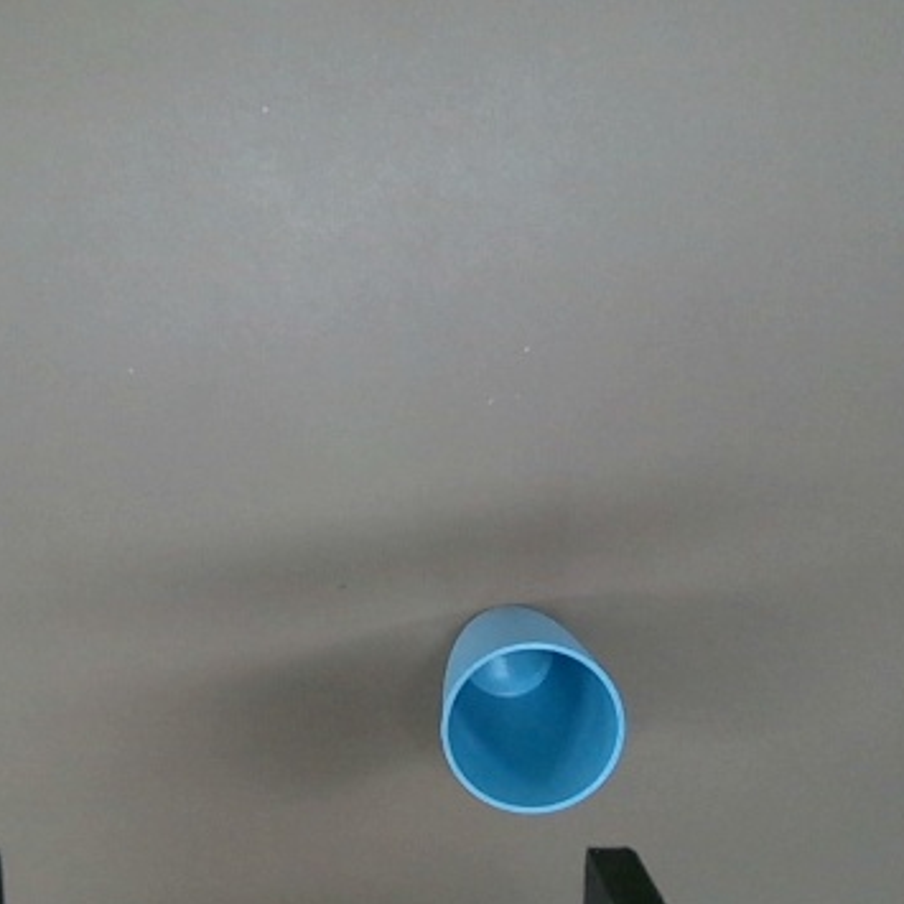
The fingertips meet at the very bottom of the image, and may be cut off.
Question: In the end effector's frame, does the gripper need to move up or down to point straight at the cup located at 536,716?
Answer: down

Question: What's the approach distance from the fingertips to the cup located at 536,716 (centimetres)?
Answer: 33.6

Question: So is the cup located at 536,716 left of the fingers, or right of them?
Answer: right

